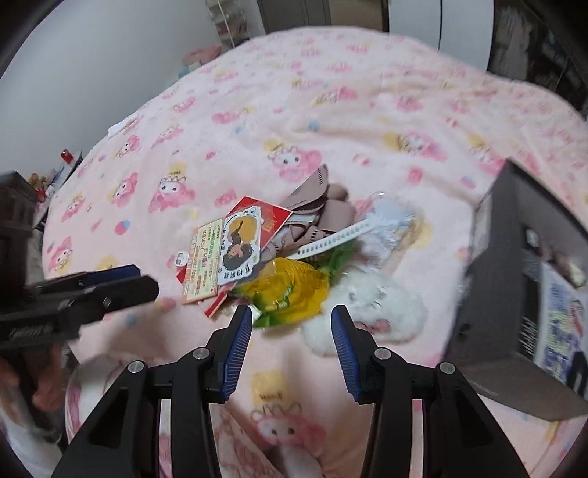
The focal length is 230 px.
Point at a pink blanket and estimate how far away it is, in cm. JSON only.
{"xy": [331, 110], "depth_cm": 32.7}
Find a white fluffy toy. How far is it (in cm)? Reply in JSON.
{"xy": [375, 305], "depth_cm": 15.6}
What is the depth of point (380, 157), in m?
0.282
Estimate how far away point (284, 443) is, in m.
0.144
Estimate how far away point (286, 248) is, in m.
0.206
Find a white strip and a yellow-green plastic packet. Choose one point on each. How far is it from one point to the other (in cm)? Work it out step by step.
White strip: pixel (331, 239), depth ~ 19.1 cm
Yellow-green plastic packet: pixel (290, 291), depth ~ 17.6 cm
Gap in the image plane ~ 5.4 cm
Depth gap = 19.1 - 17.6 = 1.5 cm
Distance = sqrt(gap in the image plane**2 + depth gap**2) = sqrt(5.4**2 + 1.5**2) = 5.6 cm
